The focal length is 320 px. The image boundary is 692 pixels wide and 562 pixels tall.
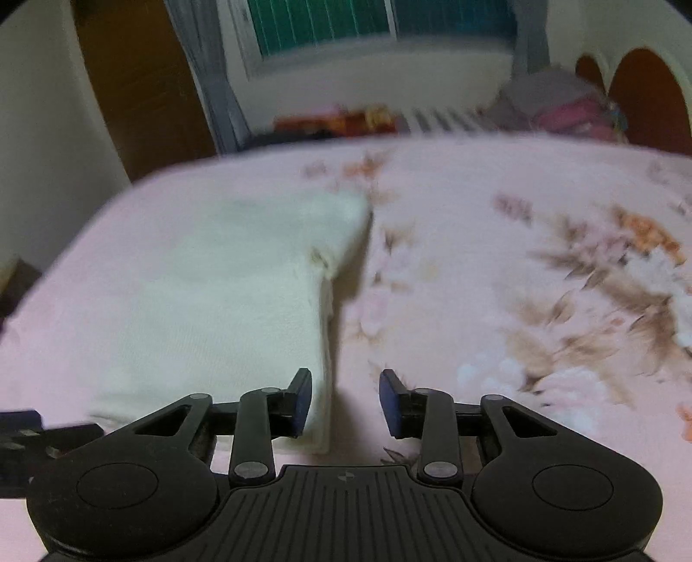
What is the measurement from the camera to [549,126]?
102.6cm

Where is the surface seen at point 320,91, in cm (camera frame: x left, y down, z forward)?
(13.8, -122.3, 161.6)

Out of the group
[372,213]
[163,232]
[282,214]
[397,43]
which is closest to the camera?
[282,214]

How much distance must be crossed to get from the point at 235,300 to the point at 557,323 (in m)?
0.231

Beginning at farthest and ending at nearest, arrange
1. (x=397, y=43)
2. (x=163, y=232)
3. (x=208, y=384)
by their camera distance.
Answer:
(x=397, y=43)
(x=163, y=232)
(x=208, y=384)

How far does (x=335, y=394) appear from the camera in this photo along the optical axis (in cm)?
19.5

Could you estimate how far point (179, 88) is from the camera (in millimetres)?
1537

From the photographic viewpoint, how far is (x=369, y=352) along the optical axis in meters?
0.213

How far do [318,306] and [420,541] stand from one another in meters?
0.164

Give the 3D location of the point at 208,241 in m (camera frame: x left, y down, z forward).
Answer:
(0.122, -0.052, 0.270)

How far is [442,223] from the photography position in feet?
0.994

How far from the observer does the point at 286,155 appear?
506 mm

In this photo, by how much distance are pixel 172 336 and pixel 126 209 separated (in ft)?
1.496

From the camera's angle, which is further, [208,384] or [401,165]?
[401,165]

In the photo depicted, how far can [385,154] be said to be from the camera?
0.445 metres

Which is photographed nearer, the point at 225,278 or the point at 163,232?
the point at 225,278

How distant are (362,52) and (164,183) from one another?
1.557 m

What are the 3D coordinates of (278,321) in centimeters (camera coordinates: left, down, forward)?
(4.0, 1.4, 19.8)

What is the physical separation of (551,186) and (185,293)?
1.393 ft

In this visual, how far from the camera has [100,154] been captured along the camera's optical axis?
1751mm

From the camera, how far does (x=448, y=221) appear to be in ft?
0.998

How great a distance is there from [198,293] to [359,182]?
0.824 feet

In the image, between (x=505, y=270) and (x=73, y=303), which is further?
(x=73, y=303)
